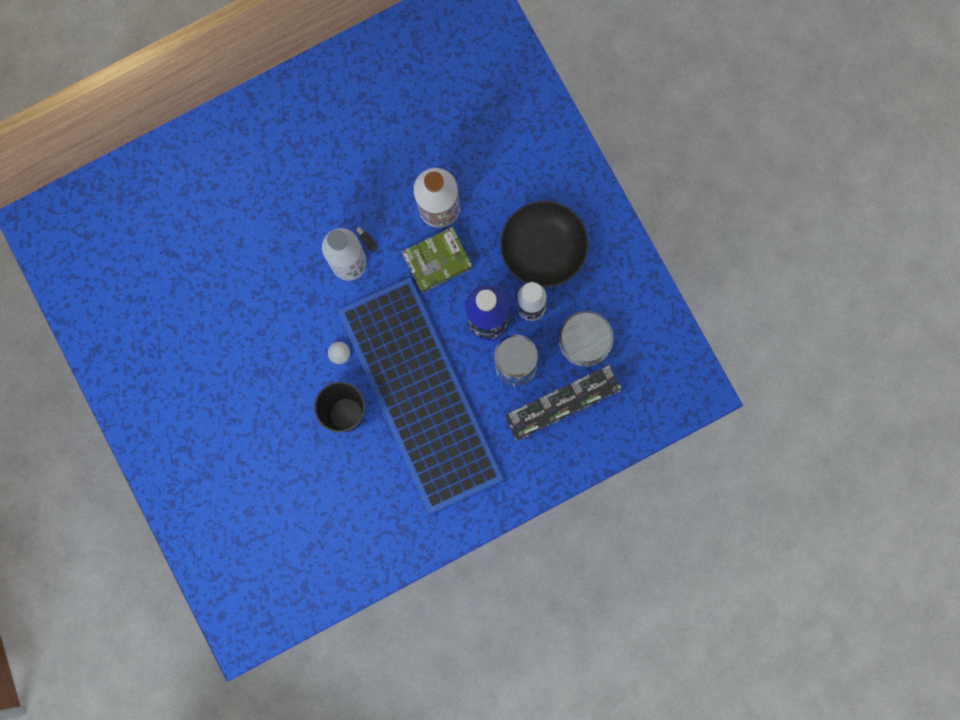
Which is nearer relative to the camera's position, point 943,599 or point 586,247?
point 586,247

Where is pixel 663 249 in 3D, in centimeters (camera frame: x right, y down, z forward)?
(37.0, -22.3, 347.8)

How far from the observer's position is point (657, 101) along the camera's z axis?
3522 mm

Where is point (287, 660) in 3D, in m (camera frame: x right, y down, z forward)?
(-0.377, 0.589, 3.384)

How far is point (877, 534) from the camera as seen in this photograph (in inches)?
133.34

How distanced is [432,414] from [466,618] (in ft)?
2.57

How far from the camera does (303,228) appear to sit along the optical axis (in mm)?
2788

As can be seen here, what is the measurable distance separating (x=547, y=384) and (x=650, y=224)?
0.84m

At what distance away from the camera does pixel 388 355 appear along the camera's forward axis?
107.89 inches

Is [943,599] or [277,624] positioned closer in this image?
[277,624]

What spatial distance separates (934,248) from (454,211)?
3.953 ft

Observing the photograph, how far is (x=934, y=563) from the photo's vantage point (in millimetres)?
3376

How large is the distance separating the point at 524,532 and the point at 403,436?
2.465ft

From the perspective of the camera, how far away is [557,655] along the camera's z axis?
11.059 ft

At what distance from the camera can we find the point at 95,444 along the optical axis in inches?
135.98

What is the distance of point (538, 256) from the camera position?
276.6cm
